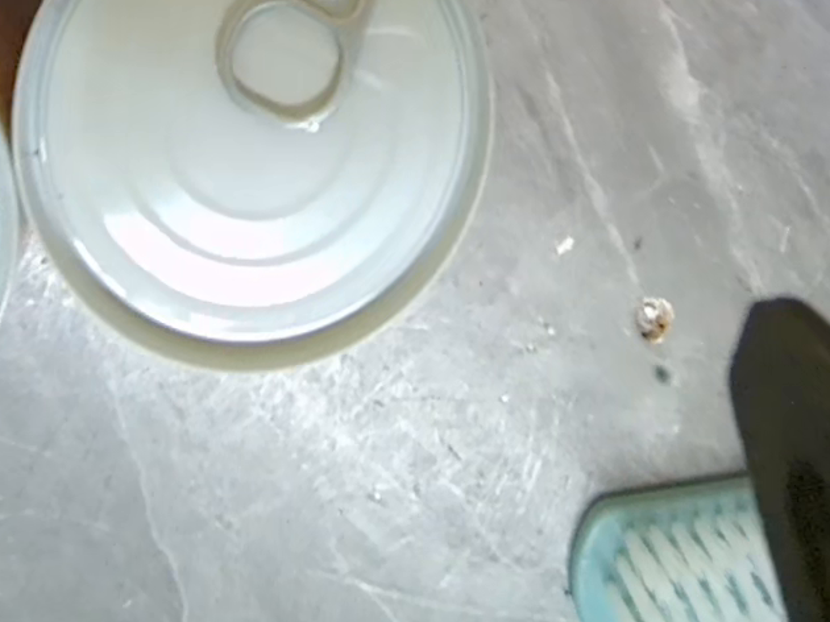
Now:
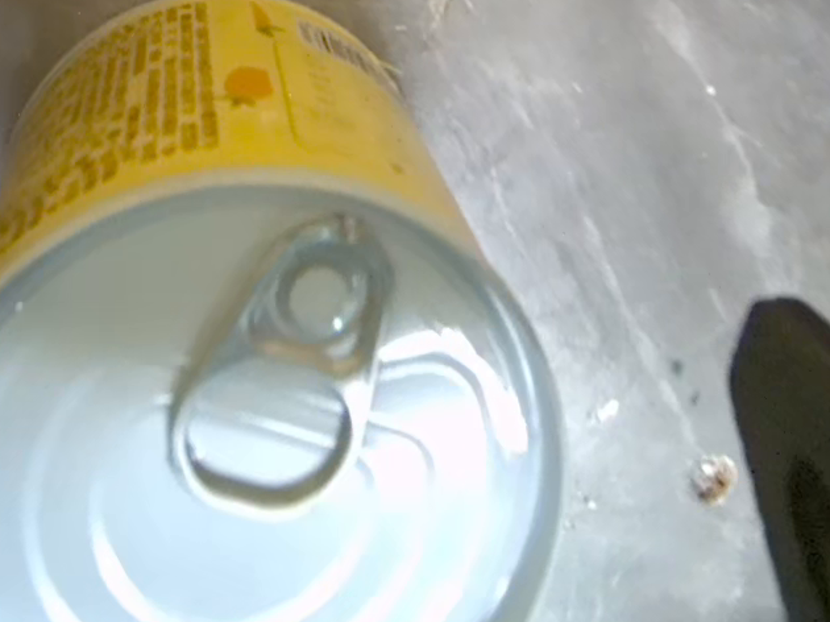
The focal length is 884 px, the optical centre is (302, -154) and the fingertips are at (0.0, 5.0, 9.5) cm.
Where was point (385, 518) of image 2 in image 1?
[360, 148]
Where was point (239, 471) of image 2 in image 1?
[264, 92]
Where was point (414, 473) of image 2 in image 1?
[382, 118]
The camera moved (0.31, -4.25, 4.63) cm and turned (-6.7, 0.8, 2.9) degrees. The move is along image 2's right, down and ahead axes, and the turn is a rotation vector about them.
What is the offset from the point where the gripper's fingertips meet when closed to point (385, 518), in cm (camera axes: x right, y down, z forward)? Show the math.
In image 1: (360, 148)
Lens distortion: small
With the camera's turn undone = (360, 148) rotated by (6.7, -0.8, -2.9) degrees = (358, 33)
Parallax in y = 33 - 518 = -485 px
Pixels from centre = 33 - (-154) = 187 px
Depth = (focal length · move down - pixels from centre · move ahead) / parallax = (884 · (-4.25) - 187 · 4.63) / (-485) = (-3757 - 865.81) / (-485) = -4622.81 / (-485) = 9.5 cm
Right of the camera ≈ 0.9 cm
Down from the camera ≈ 6.8 cm
Offset = (right, down, depth) - fingertips = (0.9, 6.8, 9.5) - (0.0, 5.0, 9.5) = (0.9, 1.8, 0.0) cm
If I closed now, would that point be between the fingertips? maybe
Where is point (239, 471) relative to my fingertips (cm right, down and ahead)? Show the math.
In image 1: (264, 92)
Lens distortion: small
With the camera's turn undone = (264, 92) rotated by (6.7, -0.8, -2.9) degrees = (262, -14)
Parallax in y = -14 - 471 = -485 px
Pixels from centre = -14 - (-154) = 140 px
Depth = (focal length · move down - pixels from centre · move ahead) / parallax = (884 · (-4.25) - 140 · 4.63) / (-485) = (-3757 - 648.2) / (-485) = -4405.2 / (-485) = 9.1 cm
Right of the camera ≈ -0.7 cm
Down from the camera ≈ 6.0 cm
Offset = (right, down, depth) - fingertips = (-0.7, 6.0, 9.1) - (0.0, 5.0, 9.5) = (-0.7, 1.0, -0.4) cm
If I closed now, would that point be between the fingertips? yes
